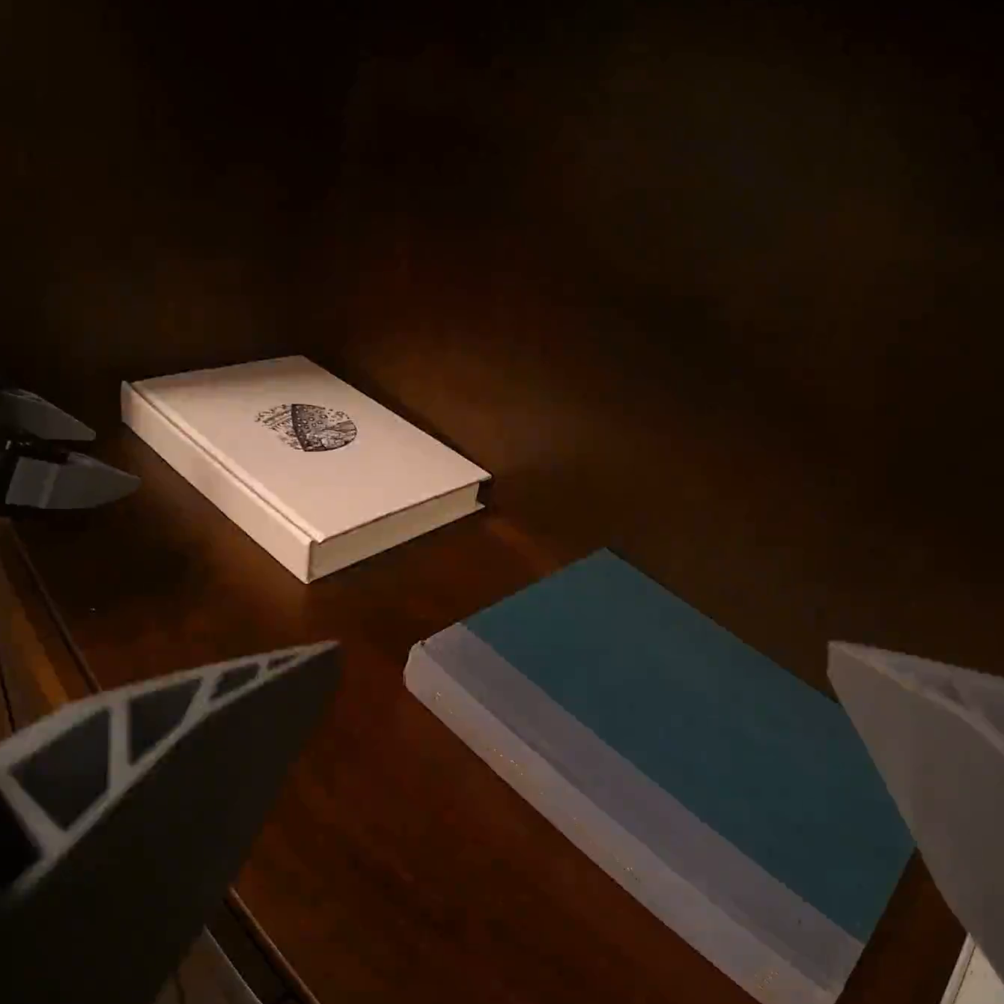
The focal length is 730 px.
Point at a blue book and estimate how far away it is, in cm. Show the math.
Pixel: (715, 785)
Opposite edges: (505, 600), (876, 922)
Apparent size = √((876 - 505)² + (922 - 600)²) = 491 px
True size ≈ 23.8 cm
Depth = focal length × true size / apparent size = 730 × 23.8 / 491 = 35.4 cm
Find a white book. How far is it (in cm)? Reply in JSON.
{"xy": [309, 466], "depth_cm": 48.2}
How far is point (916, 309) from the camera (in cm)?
33.2
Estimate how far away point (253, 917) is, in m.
0.252
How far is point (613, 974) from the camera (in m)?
0.268
